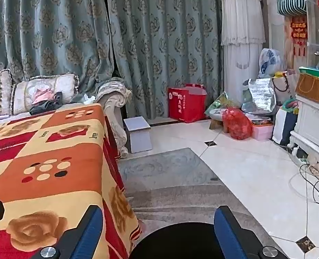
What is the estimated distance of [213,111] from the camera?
2056 millimetres

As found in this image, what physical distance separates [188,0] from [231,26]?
0.571 metres

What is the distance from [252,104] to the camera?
188.8 centimetres

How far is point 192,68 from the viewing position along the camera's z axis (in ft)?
7.826

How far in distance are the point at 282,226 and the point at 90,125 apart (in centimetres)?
101.1

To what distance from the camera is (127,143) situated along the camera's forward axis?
1.649 meters

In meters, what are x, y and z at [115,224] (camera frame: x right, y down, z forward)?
(-0.115, 0.245, 0.505)

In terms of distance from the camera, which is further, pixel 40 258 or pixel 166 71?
pixel 166 71

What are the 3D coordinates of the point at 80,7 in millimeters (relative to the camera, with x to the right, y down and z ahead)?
(-772, -1259, 1786)

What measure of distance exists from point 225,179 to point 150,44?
5.157 feet

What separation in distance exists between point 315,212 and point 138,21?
2.215 m

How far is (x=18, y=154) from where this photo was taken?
2.062ft

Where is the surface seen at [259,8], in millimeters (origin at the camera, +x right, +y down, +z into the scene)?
(1089, -1375, 1888)

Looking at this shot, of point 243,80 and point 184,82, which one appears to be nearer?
point 243,80

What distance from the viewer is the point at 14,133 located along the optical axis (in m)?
0.859

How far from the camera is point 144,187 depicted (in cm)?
122.8

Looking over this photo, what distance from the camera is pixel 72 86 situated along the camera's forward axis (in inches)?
65.48

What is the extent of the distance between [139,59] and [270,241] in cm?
203.0

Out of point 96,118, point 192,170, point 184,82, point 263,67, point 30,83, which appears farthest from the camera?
point 184,82

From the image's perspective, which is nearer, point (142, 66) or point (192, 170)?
point (192, 170)

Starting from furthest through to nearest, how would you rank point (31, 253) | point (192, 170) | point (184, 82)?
1. point (184, 82)
2. point (192, 170)
3. point (31, 253)

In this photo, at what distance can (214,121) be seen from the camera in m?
2.038

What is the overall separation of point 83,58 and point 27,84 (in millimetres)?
586
